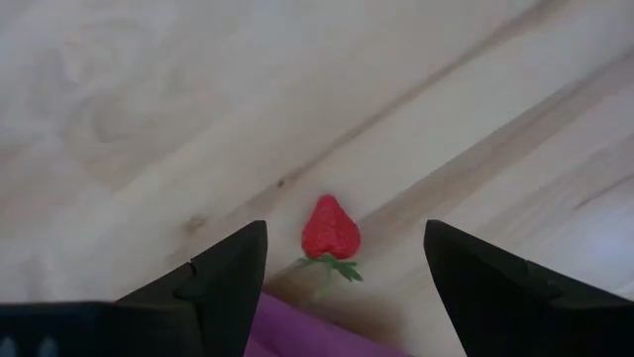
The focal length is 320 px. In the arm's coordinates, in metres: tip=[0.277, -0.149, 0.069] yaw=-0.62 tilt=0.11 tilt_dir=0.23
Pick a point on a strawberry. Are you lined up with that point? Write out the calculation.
Strawberry: pixel (330, 230)
Going straight down, the gripper lands at: (328, 179)
Error right in the picture ~ -0.001 m
Error up in the picture ~ -0.019 m
Picture right, in the arm's axes = (cos(yaw), sin(yaw)) = (cos(-0.62), sin(-0.62)) = (0.814, -0.581)
Picture up, in the arm's axes = (-sin(yaw), cos(yaw)) = (0.581, 0.814)
Move = error right * picture right + error up * picture up = -0.001 * (0.814, -0.581) + (-0.019) * (0.581, 0.814) = (-0.012, -0.015) m
Target = tip + move = (0.277, -0.149) + (-0.012, -0.015) = (0.265, -0.164) m
Distance to move = sqrt((-0.012)**2 + (-0.015)**2) = 0.019 m
Lined up (within 0.02 m)? 0.019 < 0.02, so yes
